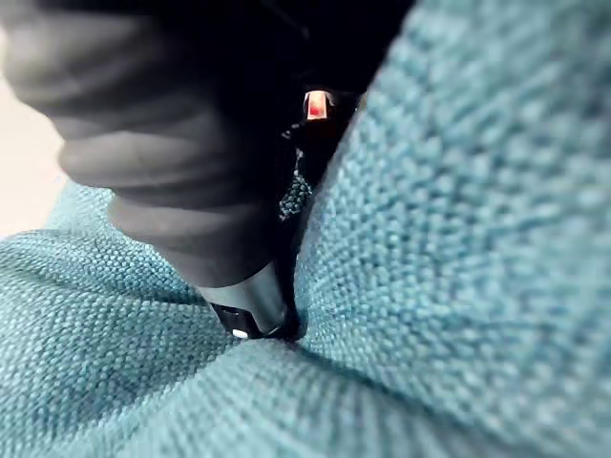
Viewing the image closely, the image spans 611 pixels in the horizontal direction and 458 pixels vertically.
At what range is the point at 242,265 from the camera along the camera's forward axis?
0.224ft

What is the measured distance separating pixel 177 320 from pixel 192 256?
0.028 m

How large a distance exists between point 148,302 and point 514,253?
0.087 m

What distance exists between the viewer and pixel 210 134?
4.8cm

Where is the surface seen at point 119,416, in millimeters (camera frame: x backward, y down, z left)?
(-69, 43, 43)

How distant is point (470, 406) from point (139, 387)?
0.238 feet

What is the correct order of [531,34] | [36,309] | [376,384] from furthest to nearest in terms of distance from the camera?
1. [36,309]
2. [376,384]
3. [531,34]

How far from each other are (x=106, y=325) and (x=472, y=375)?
0.083 meters

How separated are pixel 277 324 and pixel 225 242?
0.031 metres

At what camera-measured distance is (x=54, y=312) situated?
75 mm

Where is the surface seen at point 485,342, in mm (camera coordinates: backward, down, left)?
(-41, 15, -27)

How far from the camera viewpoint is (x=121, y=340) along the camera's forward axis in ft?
0.248

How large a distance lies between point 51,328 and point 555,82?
10.9 centimetres

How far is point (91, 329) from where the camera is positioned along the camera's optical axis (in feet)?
0.245

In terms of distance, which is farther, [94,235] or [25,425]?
[94,235]

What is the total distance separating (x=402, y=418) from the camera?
0.138ft

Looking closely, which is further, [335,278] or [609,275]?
[335,278]

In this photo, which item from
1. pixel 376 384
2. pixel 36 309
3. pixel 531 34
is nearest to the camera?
pixel 531 34

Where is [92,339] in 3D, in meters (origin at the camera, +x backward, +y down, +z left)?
(-0.074, 0.026, 0.053)

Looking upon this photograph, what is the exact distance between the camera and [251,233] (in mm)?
65

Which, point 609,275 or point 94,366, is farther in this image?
point 94,366

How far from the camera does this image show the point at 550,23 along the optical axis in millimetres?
28

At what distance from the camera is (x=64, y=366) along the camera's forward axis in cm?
7.0
